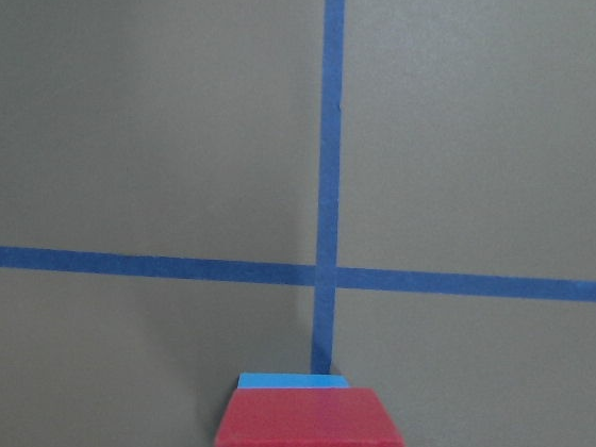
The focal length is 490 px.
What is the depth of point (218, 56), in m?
0.24
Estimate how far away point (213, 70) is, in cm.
24.3
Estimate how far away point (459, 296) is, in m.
0.24
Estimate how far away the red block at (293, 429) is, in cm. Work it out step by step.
Actual size ≈ 5.4 cm
Endpoints: (219, 429), (396, 429)
Size in pixels = 396 - 219 = 177 px
Depth = focal length · actual size / size in pixels = 490 · 5.4 / 177 = 14.9 cm
